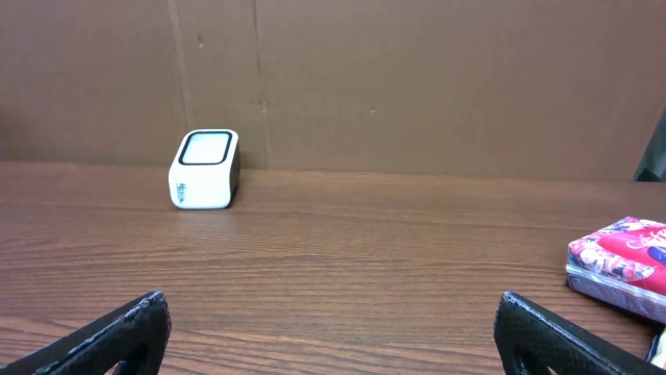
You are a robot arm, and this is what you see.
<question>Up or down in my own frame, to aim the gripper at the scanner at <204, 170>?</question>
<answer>down</answer>
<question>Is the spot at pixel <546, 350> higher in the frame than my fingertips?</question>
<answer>no</answer>
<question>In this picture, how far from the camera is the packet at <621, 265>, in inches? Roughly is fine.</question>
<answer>12 in</answer>
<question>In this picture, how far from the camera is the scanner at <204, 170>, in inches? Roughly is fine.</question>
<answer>19 in</answer>
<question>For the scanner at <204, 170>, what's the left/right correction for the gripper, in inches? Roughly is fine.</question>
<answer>7 in left</answer>
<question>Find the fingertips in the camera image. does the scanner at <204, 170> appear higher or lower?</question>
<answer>higher</answer>
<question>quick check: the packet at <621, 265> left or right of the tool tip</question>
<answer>right</answer>
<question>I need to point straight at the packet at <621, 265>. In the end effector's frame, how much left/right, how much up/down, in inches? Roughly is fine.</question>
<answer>10 in right, then 5 in down</answer>
